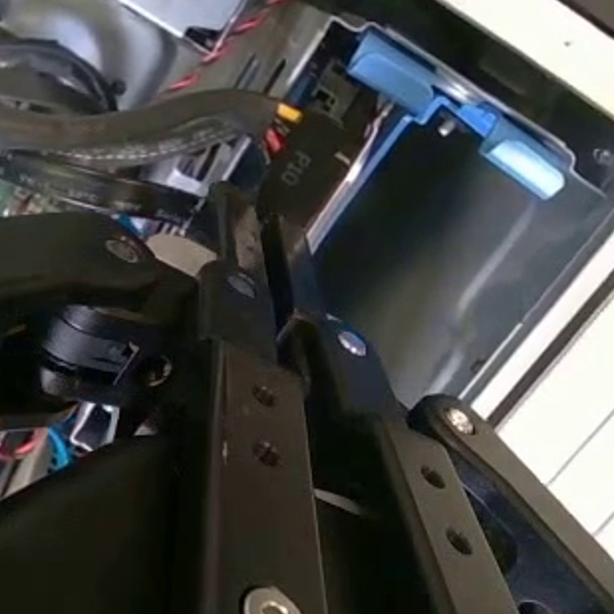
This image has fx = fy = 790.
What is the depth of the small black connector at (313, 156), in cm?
15.8
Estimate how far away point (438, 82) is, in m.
0.16
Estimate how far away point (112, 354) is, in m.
0.11
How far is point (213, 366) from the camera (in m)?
0.10
